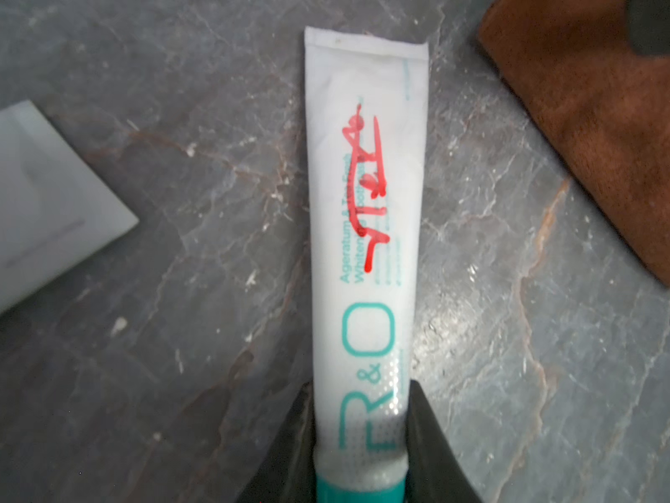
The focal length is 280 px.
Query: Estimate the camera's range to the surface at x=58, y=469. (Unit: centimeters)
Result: 8.9 cm or so.
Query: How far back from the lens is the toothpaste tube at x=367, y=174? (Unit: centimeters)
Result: Roughly 9.2 cm.
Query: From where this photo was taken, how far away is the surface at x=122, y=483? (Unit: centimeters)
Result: Around 9.1 cm.
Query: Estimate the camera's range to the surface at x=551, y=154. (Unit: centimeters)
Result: Roughly 13.0 cm from the viewpoint.
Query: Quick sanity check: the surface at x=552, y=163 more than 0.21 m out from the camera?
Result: No
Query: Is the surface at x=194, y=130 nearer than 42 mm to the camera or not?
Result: No
